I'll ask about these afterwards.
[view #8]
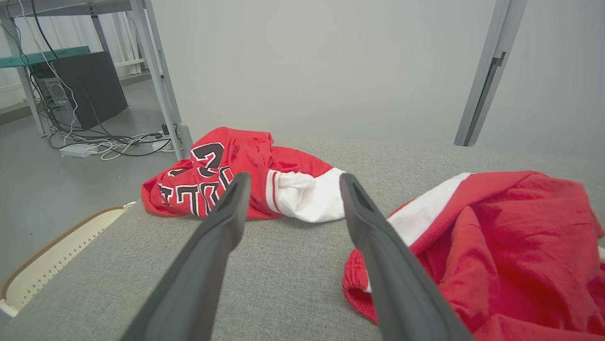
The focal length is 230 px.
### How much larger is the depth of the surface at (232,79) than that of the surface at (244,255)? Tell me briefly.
Around 54.0 cm, I think.

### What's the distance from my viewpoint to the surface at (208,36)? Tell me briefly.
Roughly 70.9 cm from the viewpoint.

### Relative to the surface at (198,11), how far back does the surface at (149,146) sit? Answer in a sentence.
The gap is 59.3 cm.

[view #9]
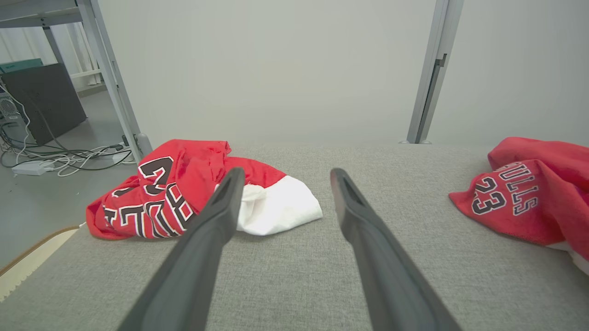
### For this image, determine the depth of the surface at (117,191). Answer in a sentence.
I'd say 26.9 cm.

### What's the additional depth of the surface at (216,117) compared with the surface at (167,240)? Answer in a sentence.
Depth difference is 53.3 cm.

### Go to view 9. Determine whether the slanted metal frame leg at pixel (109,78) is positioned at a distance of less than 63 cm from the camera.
No.

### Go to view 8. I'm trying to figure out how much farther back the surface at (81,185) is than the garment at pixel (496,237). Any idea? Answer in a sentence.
That's about 79.8 cm.

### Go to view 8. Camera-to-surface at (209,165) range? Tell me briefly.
31.0 cm from the camera.

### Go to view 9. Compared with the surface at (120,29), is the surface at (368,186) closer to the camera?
Yes.

